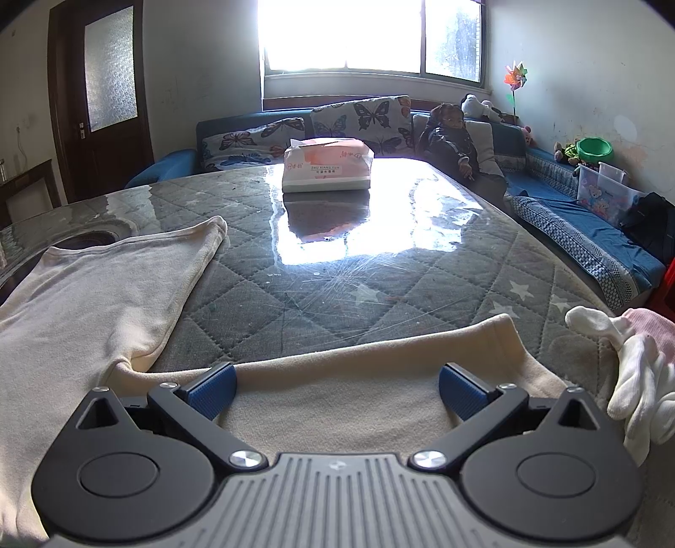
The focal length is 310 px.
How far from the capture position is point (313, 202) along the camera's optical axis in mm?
375

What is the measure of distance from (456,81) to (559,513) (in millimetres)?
3265

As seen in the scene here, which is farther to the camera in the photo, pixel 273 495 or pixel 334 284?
pixel 334 284

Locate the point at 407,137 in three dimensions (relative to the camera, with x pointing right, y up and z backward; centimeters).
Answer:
(42.4, 93.3, -169.3)

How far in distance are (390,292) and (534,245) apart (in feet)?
0.625

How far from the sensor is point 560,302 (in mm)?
207

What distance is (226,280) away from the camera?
23.6cm

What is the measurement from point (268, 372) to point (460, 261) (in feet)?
0.612

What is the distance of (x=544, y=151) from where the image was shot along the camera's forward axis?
5.990 feet

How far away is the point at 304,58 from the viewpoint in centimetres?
209.4

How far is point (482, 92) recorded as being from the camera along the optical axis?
7.673 feet

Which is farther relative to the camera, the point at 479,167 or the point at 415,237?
the point at 479,167

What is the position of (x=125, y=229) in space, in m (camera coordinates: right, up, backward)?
(-0.285, 0.085, -0.347)

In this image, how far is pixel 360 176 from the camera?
0.390 m

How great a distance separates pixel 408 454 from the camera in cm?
11.8

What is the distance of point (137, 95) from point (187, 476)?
2.401 metres

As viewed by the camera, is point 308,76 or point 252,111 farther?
point 308,76

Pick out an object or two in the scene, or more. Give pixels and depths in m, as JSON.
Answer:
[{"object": "tissue packet", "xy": [327, 167], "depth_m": 0.388}, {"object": "sofa", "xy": [590, 235], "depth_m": 1.055}, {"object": "person", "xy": [460, 143], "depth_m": 1.542}, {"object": "cream sleeve", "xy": [379, 362], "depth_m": 0.156}]
